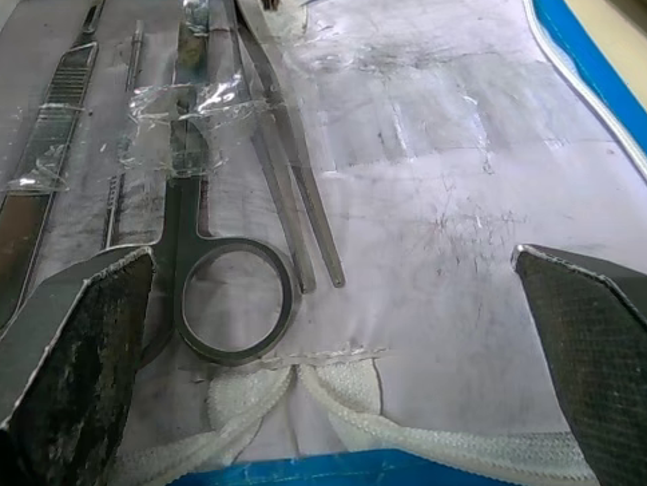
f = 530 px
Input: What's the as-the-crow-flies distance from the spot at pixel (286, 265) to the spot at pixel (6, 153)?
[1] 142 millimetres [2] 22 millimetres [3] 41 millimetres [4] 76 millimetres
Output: 4
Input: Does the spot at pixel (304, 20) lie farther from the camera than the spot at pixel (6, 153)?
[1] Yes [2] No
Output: 1
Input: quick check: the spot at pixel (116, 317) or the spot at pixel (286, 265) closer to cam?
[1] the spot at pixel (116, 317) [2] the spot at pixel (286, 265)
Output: 1
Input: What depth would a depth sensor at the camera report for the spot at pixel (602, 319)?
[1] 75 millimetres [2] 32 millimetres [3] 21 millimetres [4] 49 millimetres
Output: 1
